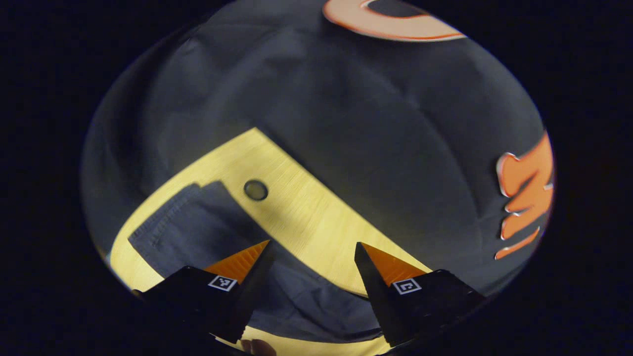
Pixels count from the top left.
Compare the depth of the point at column 255, row 237 and the point at column 221, row 103. Which is farther?
point at column 221, row 103
Which is at less depth: the point at column 314, row 258 or the point at column 211, row 215?
point at column 211, row 215
Is the point at column 301, row 76 more than 20 cm from where the picture was taken?
Yes
The point at column 204, row 96 from the point at column 367, row 217, distance in cm? Just the number.
72.8
Can you tell how far the point at column 204, row 96 is from the camera in cm? Just the number.
34.7
I'd like the distance from the camera to the point at column 367, row 217. [cm] Just the number.
51.7
Using depth, how far is the point at column 301, row 76 from the point at column 211, row 215 in cm? Just the number.
40.3
